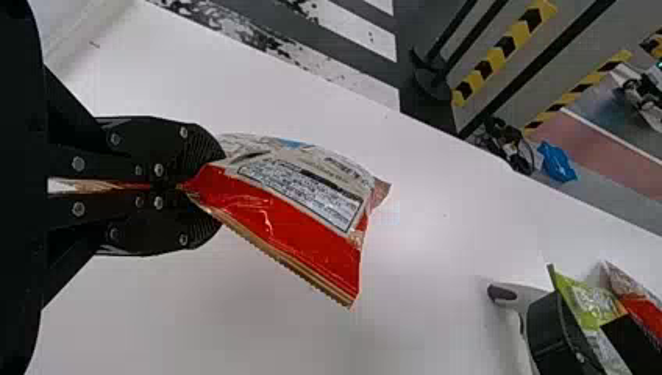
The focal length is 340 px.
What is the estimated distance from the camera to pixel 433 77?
2.46 meters

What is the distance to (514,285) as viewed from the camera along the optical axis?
0.47m

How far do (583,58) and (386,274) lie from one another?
2.43m

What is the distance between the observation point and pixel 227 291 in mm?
340

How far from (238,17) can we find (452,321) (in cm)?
198.0

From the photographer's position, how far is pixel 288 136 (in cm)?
49.4

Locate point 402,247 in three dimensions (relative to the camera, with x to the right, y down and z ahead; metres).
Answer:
(0.098, 0.086, 0.470)

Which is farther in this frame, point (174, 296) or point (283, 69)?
point (283, 69)

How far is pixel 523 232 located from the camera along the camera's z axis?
24.08 inches

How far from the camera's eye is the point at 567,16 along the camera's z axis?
1.88 metres

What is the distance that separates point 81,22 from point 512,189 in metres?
0.75

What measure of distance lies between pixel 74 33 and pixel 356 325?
48.1cm

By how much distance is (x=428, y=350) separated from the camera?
0.40 m

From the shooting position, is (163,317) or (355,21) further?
(355,21)

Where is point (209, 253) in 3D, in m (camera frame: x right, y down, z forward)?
(-0.127, 0.071, 0.353)

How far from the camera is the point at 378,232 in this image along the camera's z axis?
0.47 meters

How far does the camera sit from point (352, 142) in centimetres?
54.7

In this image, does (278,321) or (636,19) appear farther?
(636,19)

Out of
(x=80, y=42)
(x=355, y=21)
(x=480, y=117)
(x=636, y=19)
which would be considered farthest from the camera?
(x=355, y=21)

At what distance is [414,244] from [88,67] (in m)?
0.48

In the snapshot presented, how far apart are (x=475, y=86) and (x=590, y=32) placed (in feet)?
2.23

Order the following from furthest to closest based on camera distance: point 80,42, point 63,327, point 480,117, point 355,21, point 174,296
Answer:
point 355,21
point 480,117
point 80,42
point 174,296
point 63,327

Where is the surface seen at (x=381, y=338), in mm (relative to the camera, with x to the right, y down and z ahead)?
(57, 173, 382)
